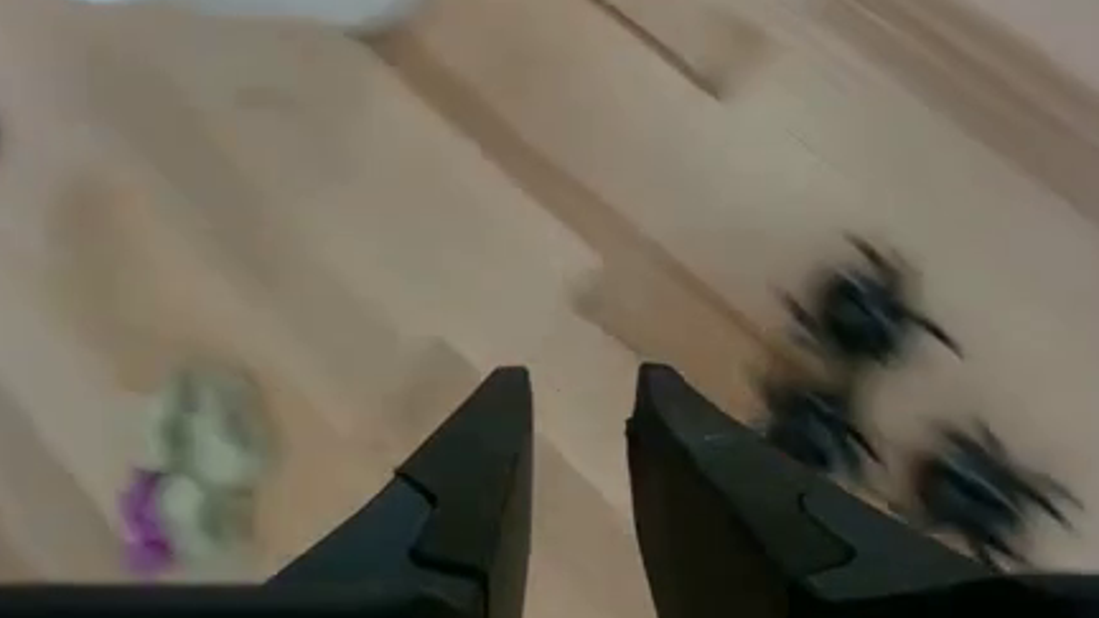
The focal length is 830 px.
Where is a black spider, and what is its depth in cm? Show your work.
Location: (863, 319)
Opposite edges: (826, 347), (906, 294)
Size in the image = √((906 - 826)² + (347 - 294)²) = 96 px
True size ≈ 1.9 cm
Depth = focal length × true size / size in the image = 830 × 1.9 / 96 = 16.4 cm
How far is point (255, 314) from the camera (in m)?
0.237
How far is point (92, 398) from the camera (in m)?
0.269
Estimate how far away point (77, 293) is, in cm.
26.8
